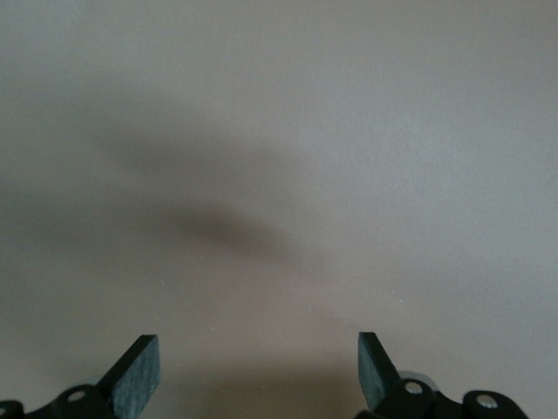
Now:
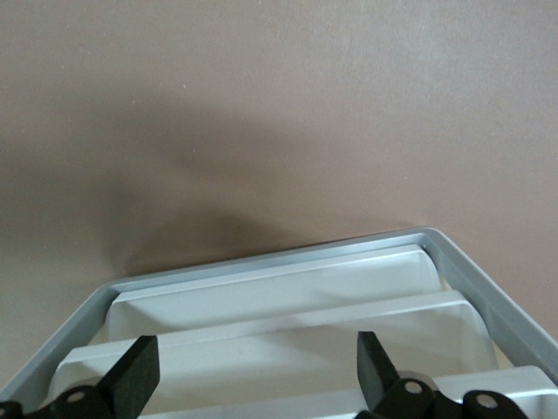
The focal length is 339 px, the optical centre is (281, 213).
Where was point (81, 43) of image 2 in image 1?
[194, 355]
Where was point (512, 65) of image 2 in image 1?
hidden
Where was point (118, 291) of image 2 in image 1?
out of view
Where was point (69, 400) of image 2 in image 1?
on the gripper
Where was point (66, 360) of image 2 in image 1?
out of view
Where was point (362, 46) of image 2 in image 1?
hidden
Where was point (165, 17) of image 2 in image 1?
[259, 350]
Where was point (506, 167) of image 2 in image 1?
out of view
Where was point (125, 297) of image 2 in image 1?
out of view
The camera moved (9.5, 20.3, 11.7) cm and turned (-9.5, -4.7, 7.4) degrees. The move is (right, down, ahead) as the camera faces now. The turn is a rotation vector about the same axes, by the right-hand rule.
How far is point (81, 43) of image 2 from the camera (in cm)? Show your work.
Same point in image 1: (194, 355)
Lens distortion: small
Corrected for the turn = (194, 355) rotated by (9.5, 4.7, -7.4) degrees = (241, 299)
Shift in y = 299 - 43 = 256 px
Pixels from centre = 299 - 213 = 86 px
Depth = (focal length * move down - pixels from centre * move ahead) / shift = (339 * 20.3 - 86 * 11.7) / 256 = (6881.7 - 1006.2) / 256 = 5875.5 / 256 = 23.0 cm
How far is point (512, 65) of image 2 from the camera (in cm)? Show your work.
Same point in image 1: hidden, so can't triangulate
Estimated depth: about 22.1 cm
